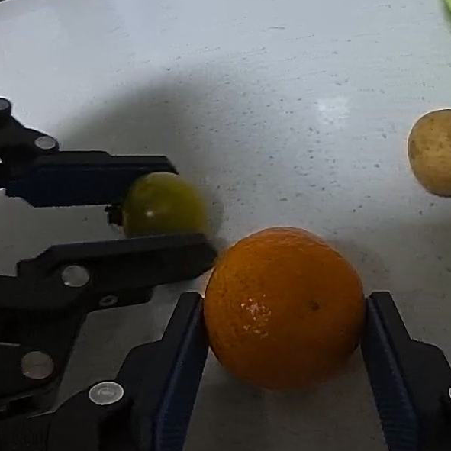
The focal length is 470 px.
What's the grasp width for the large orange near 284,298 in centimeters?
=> 3.8 cm
